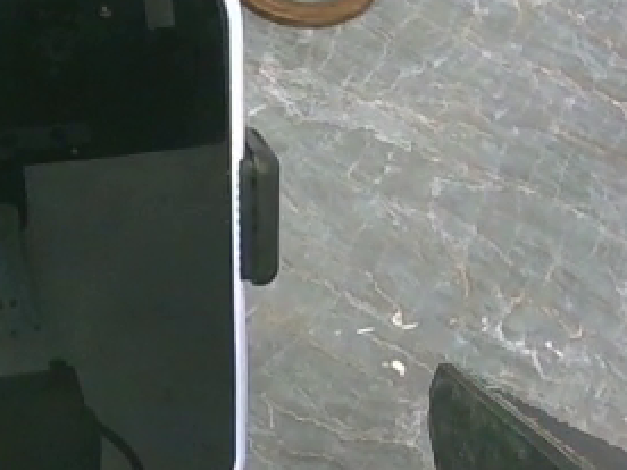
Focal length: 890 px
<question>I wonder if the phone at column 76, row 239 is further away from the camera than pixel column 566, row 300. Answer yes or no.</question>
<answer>No.</answer>
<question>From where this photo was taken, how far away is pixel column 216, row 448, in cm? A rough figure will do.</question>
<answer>24 centimetres.</answer>
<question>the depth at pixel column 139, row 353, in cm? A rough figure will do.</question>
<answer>23 centimetres.</answer>
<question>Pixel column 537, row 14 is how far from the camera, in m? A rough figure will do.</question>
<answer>0.56 metres.</answer>
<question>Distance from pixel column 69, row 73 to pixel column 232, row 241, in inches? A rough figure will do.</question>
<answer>2 inches.</answer>
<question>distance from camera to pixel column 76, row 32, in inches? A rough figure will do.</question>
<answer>8 inches.</answer>
